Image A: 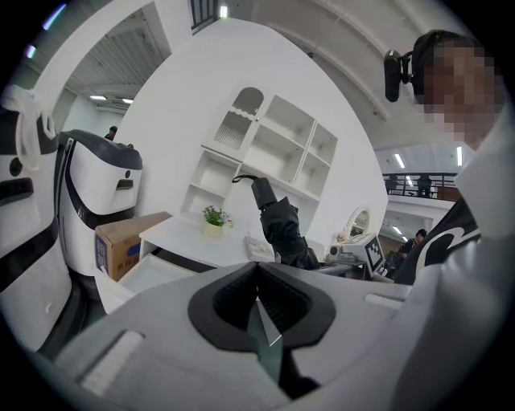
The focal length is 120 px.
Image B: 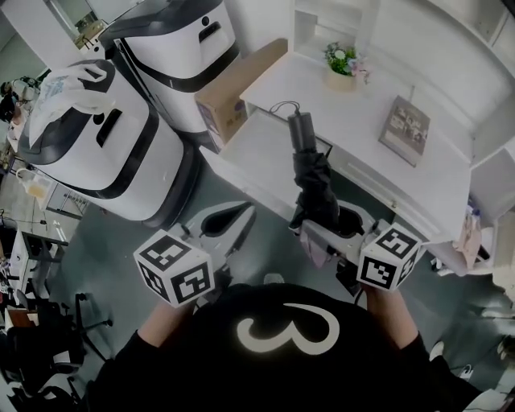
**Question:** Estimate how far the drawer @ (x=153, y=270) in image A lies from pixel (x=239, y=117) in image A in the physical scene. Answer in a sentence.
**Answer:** Pixel (x=239, y=117) in image A and the drawer @ (x=153, y=270) in image A are 108.5 cm apart.

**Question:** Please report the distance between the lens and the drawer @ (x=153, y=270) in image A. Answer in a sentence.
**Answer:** The drawer @ (x=153, y=270) in image A appears at a camera distance of 45.2 cm.

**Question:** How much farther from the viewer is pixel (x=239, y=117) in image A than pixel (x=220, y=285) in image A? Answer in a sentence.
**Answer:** Relative to the camera, pixel (x=239, y=117) in image A is deeper than pixel (x=220, y=285) in image A by 70.0 cm.

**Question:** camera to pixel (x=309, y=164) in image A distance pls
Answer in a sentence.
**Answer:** Pixel (x=309, y=164) in image A has a depth from the camera of 111.9 cm.

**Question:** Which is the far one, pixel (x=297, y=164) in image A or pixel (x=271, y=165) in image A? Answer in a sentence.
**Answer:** Of pixel (x=297, y=164) in image A and pixel (x=271, y=165) in image A, the more distant from the viewpoint is pixel (x=271, y=165) in image A.

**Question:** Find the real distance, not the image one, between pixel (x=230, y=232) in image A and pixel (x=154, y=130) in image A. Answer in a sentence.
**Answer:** The direct distance between pixel (x=230, y=232) in image A and pixel (x=154, y=130) in image A works out to 120.6 cm.

